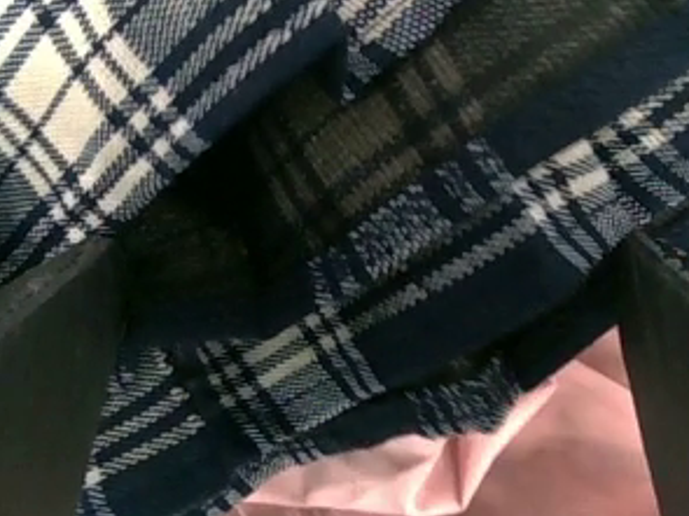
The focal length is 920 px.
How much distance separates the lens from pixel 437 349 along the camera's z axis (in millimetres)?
149

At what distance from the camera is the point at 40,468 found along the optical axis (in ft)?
0.404

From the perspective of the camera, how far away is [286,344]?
0.155 metres

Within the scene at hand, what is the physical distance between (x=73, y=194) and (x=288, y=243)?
34mm

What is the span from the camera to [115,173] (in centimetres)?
14.2

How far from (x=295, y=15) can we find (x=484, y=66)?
3.0 centimetres

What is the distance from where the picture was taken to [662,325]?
0.428 feet

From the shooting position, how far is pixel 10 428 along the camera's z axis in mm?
113

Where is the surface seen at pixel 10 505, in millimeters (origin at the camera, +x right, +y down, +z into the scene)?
(-39, 28, 114)

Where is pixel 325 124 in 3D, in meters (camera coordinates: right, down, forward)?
(-0.003, -0.022, 0.148)

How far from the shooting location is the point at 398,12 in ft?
0.448

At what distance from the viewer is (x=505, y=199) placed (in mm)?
140

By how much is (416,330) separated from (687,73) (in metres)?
0.057

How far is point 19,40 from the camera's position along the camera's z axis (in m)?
0.143

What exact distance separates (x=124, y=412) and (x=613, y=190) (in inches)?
3.45

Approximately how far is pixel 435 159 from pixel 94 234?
5.4cm

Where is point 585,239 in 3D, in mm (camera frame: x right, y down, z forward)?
(36, -3, 141)

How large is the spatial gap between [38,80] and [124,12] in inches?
0.70
